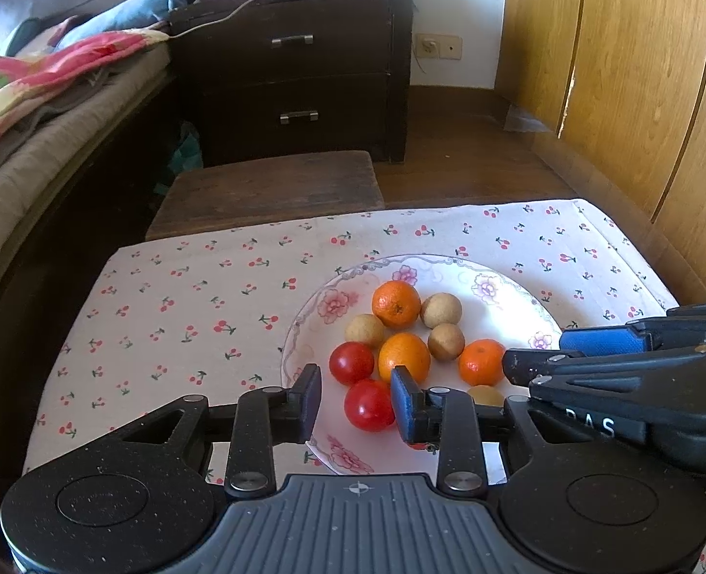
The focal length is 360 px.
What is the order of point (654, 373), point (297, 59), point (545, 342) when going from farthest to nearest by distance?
point (297, 59)
point (545, 342)
point (654, 373)

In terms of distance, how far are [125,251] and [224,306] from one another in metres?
0.173

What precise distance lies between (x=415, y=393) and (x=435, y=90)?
1314 millimetres

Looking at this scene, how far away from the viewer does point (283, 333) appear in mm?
271

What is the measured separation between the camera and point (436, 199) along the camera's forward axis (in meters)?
0.847

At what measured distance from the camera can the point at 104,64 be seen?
39.3 cm

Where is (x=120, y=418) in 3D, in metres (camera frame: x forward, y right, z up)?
(0.210, -0.168, -0.094)

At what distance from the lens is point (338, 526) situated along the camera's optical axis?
0.049 m

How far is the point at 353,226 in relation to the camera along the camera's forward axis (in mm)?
351

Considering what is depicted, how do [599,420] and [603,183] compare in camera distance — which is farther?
[603,183]

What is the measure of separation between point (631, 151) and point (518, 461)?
0.883 m

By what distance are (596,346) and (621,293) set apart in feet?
0.592

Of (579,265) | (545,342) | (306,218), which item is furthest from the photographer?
(306,218)

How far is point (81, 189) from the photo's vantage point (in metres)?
0.357

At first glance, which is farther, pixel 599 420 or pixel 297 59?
pixel 297 59

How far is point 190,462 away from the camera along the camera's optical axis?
69 millimetres

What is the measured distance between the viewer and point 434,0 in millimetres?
927

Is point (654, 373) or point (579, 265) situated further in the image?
point (579, 265)

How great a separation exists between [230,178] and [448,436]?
447mm

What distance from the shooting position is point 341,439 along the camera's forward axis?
194 millimetres

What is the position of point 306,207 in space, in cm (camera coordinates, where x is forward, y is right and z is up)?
(38.8, -5.1, 8.7)

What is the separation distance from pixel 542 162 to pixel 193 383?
115.3cm

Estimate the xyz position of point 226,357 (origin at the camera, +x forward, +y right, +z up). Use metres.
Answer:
(0.254, -0.094, -0.052)
